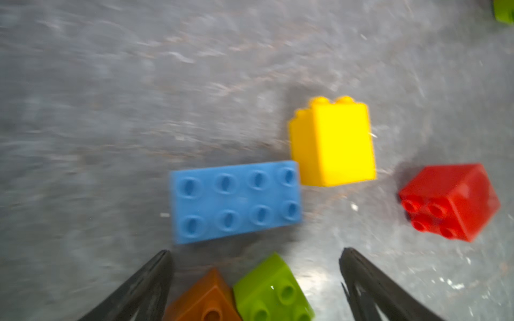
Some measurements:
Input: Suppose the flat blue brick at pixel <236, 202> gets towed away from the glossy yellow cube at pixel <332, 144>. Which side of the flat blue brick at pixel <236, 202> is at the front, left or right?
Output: left
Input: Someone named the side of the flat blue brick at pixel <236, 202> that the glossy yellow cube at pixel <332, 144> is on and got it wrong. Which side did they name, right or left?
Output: left
